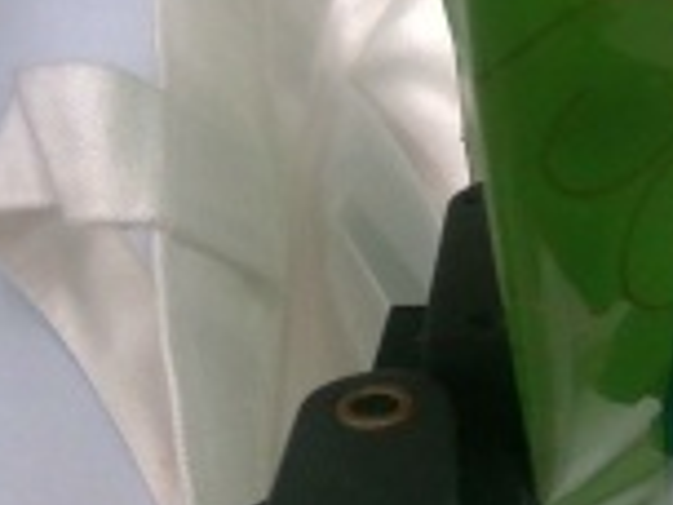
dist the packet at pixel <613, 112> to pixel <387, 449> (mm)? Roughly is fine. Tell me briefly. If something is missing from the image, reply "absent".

Straight line: 30 mm.

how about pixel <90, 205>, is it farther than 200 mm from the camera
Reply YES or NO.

NO

